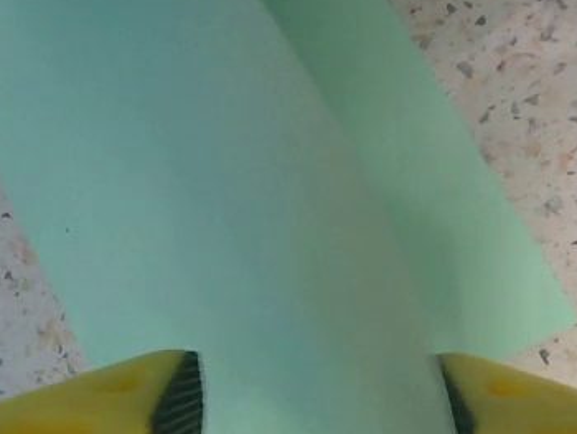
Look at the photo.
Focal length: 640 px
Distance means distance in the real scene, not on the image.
- the point at (437, 183) / the point at (574, 177) distance: 23 millimeters.
- sensor-to-point at (488, 18) distance: 110 millimeters.
- nearer the camera, the point at (574, 177) or the point at (140, 142): The point at (574, 177).
- proximity winner the point at (574, 413) vs the point at (437, 183): The point at (574, 413).
